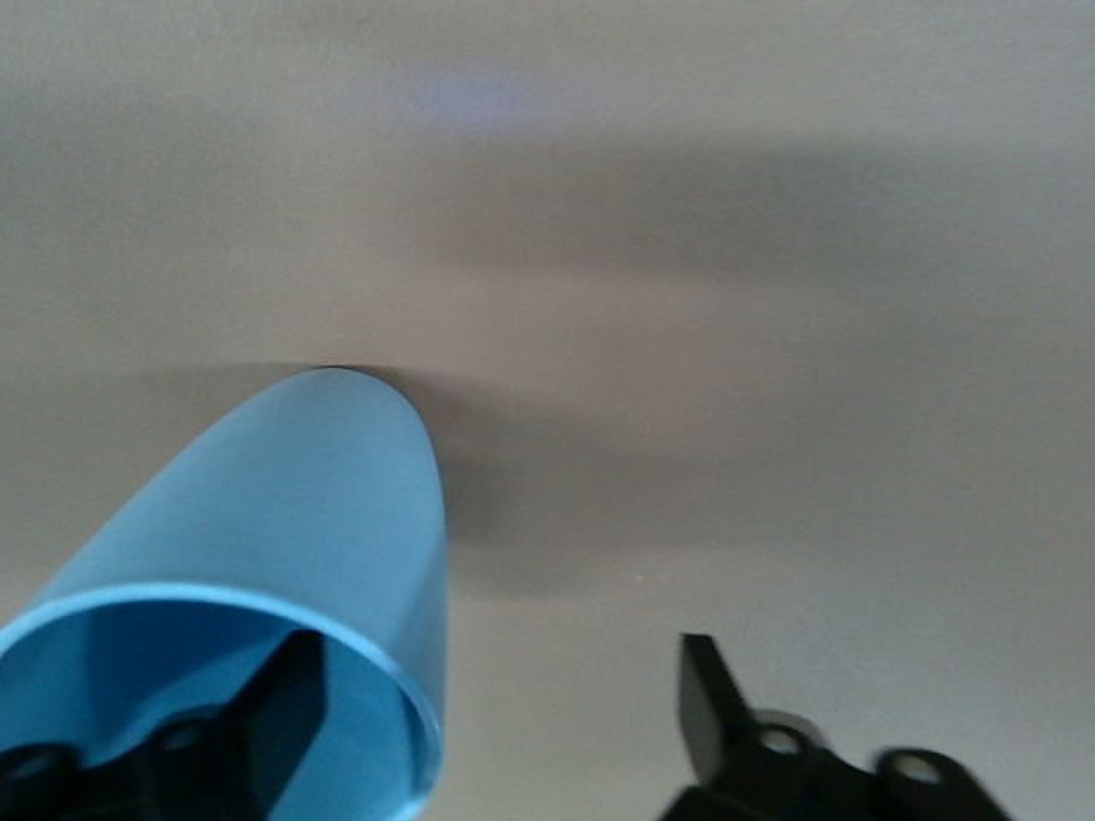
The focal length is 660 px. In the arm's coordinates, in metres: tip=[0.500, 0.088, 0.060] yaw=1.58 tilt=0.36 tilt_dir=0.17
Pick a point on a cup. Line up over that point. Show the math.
Cup: at (325, 496)
Spot straight below the gripper: (505, 516)
Error right in the picture ≈ -0.032 m
Error up in the picture ≈ 0.056 m
Picture right, in the arm's axes = (cos(yaw), sin(yaw)) = (cos(1.58), sin(1.58)) = (-0.009, 1.000)
Picture up, in the arm's axes = (-sin(yaw), cos(yaw)) = (-1.000, -0.009)
Move = error right × picture right + error up × picture up = -0.032 × (-0.009, 1.000) + 0.056 × (-1.000, -0.009) = (-0.056, -0.033) m
Target = tip + move = (0.500, 0.088) + (-0.056, -0.033) = (0.444, 0.055) m
Distance to move = √((-0.056)² + (-0.033)²) = 0.065 m
Lined up before the move (within 0.02 m)? 0.065 ≥ 0.02, so no
